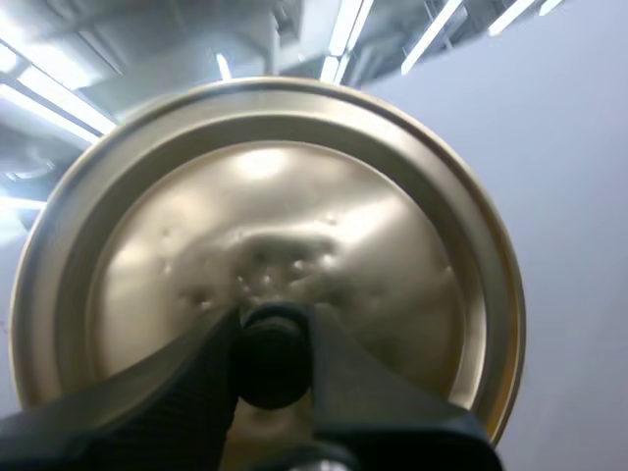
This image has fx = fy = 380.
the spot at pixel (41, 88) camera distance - 195 centimeters
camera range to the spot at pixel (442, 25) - 427 centimeters
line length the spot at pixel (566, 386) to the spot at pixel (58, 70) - 266 centimeters
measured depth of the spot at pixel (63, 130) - 312 centimeters
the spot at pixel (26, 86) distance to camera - 188 centimeters
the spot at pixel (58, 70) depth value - 211 centimeters
